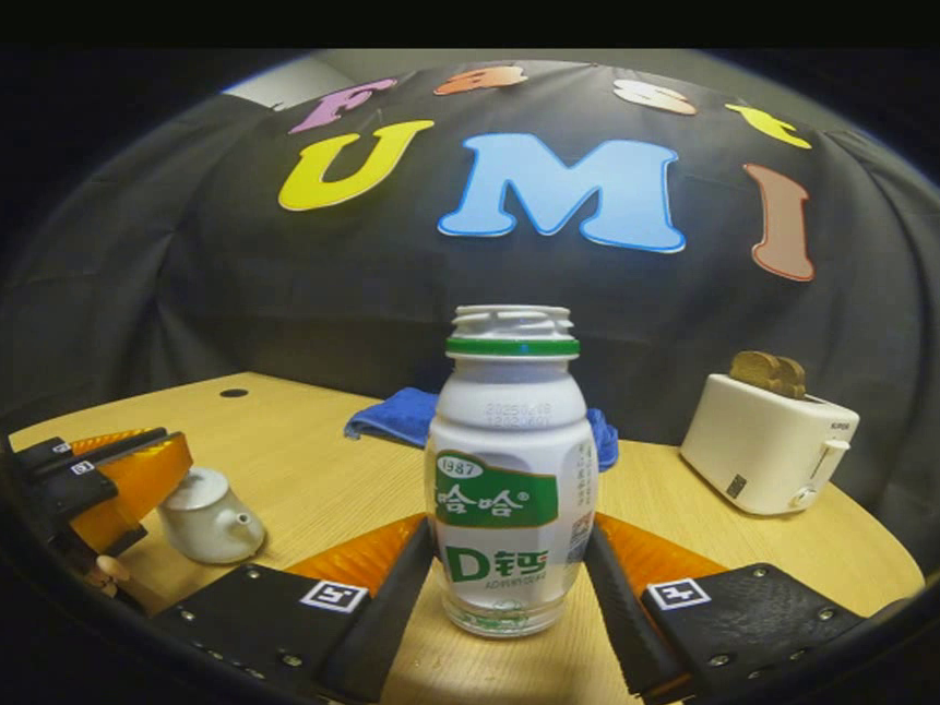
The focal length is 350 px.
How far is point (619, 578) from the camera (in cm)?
8.9
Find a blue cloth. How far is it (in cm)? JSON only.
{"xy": [397, 419], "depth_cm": 45.1}
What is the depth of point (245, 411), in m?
0.453
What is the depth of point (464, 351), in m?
0.101
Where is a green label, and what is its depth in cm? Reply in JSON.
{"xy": [489, 496], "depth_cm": 9.9}
